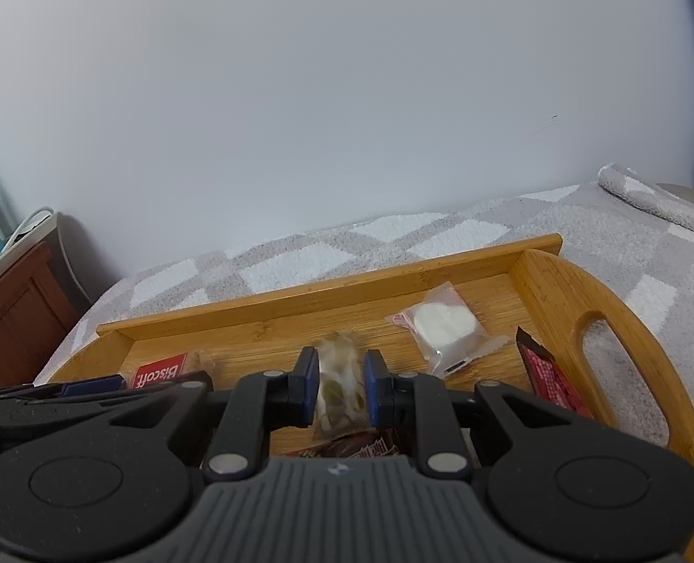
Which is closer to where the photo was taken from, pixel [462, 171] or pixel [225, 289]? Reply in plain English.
Pixel [225, 289], it seems.
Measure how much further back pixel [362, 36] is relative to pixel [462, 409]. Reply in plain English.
23.8 centimetres.
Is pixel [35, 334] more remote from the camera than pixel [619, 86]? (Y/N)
Y
